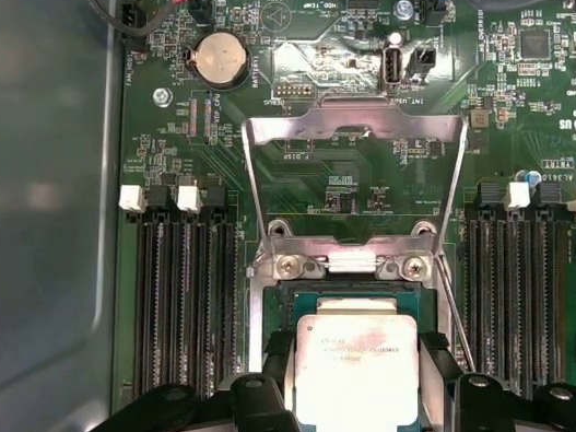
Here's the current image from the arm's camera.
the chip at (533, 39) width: 1.1 centimeters.
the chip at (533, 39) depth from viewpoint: 16.9 centimeters.
